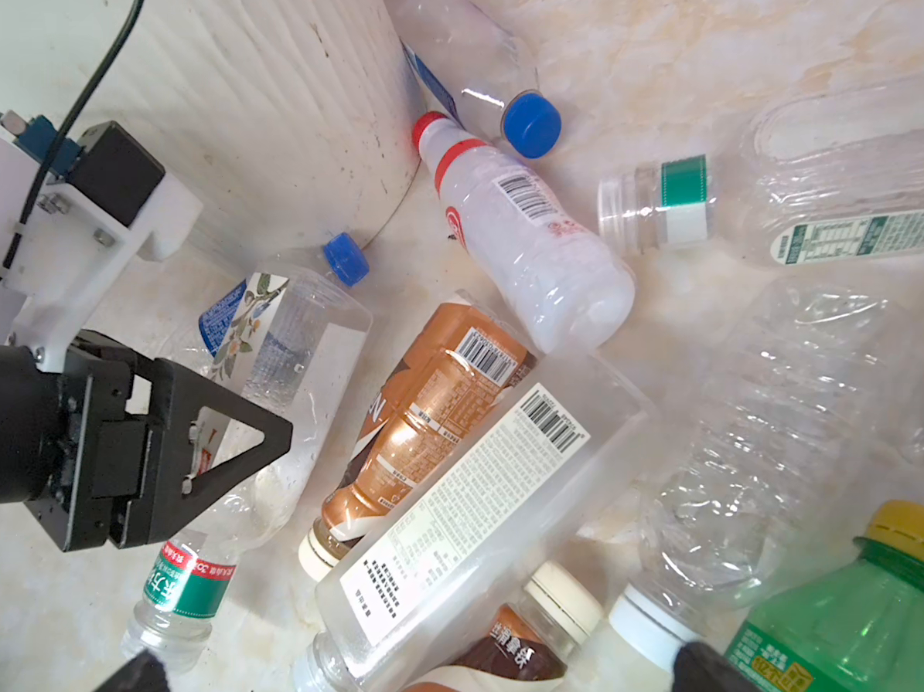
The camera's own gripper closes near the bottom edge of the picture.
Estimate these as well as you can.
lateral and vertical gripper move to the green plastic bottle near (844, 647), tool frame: 0.136 m to the right and 0.057 m down
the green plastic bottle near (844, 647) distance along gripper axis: 0.047 m
